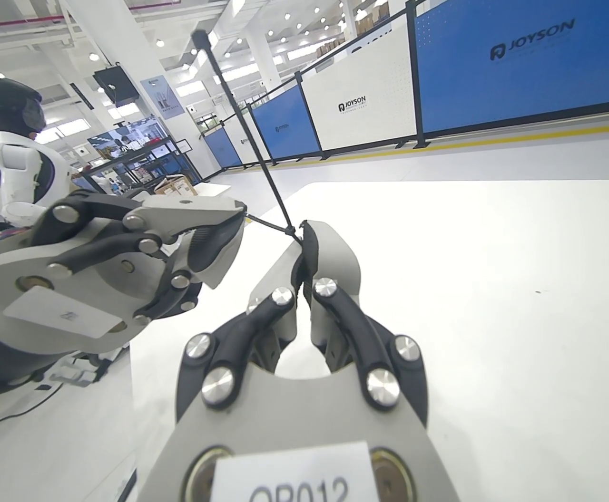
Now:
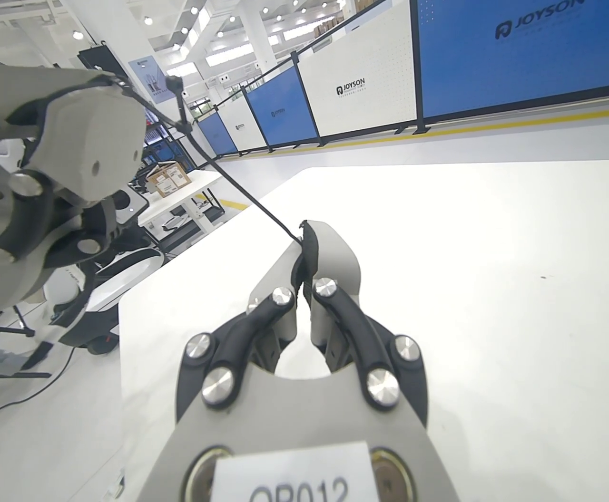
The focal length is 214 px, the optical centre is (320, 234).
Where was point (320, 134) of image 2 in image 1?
[323, 148]
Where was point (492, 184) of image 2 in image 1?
[488, 201]
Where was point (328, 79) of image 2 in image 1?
[330, 97]
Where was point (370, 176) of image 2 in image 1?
[373, 192]
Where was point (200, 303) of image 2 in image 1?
[209, 315]
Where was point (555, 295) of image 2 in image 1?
[550, 309]
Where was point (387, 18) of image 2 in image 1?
[386, 41]
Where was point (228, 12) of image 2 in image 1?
[235, 35]
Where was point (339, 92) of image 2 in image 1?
[341, 109]
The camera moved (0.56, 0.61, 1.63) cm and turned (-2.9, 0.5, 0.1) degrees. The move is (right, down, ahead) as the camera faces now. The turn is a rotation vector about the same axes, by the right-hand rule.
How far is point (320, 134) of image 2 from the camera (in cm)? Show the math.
In image 1: (323, 148)
Lens distortion: small
Corrected for the turn = (323, 148) rotated by (2.9, -0.5, -0.1) degrees = (321, 135)
Parallax in x = 321 - 320 = 1 px, too small to triangulate
Depth by eye ≈ 256.4 cm
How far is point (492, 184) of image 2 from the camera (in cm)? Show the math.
In image 1: (488, 201)
Lens distortion: small
Corrected for the turn = (488, 201) rotated by (2.9, -0.5, -0.1) degrees = (486, 190)
Parallax in x = 486 - 492 = -6 px, too small to triangulate
Depth by eye ≈ 30.6 cm
